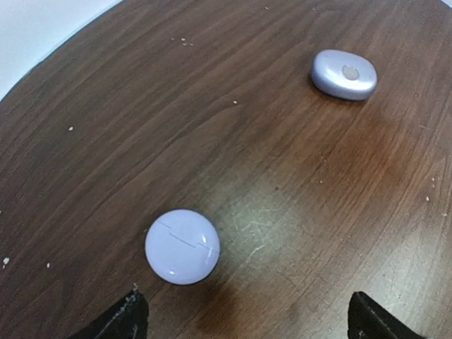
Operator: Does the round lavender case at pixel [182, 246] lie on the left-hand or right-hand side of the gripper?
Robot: left
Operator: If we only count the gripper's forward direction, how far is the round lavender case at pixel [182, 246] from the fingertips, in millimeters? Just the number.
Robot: 60
